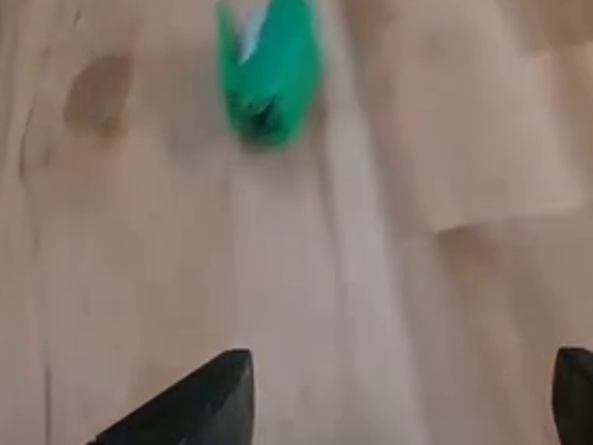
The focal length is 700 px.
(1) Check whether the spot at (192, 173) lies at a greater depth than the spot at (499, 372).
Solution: yes
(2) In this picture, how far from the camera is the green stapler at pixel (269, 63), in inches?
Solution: 6.6
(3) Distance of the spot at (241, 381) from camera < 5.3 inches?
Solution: yes
